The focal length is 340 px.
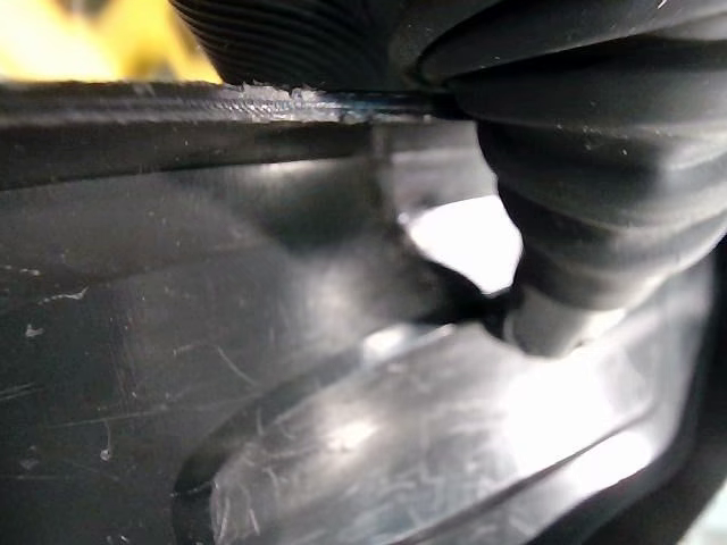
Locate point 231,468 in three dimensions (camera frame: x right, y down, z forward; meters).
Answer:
(-0.032, 0.041, 0.077)

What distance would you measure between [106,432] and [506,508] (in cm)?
11.9

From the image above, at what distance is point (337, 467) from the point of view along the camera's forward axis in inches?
3.52

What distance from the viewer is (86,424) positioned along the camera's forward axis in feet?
0.208

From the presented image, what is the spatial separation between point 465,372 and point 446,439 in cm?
2.1

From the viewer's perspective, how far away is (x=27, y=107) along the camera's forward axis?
0.118 feet

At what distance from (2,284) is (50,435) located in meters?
0.028

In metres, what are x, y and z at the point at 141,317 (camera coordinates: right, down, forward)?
(-0.044, 0.006, 0.065)

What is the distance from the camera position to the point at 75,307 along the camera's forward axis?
6.0 centimetres

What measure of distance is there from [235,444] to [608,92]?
0.090 meters

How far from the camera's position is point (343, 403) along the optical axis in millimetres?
87

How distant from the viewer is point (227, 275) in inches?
2.75

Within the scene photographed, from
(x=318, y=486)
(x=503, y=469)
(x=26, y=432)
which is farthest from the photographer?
(x=503, y=469)

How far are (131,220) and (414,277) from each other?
6.1 cm

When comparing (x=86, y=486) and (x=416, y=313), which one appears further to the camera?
(x=416, y=313)

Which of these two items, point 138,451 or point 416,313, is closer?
point 138,451

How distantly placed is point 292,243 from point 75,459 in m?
0.056

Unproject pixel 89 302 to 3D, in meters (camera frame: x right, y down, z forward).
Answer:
(-0.050, 0.003, 0.061)

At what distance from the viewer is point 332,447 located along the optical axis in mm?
88

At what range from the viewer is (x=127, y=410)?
0.067 metres

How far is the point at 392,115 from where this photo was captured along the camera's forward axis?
61 mm

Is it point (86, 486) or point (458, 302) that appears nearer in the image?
point (86, 486)

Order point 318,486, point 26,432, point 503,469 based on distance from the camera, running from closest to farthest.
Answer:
point 26,432 → point 318,486 → point 503,469
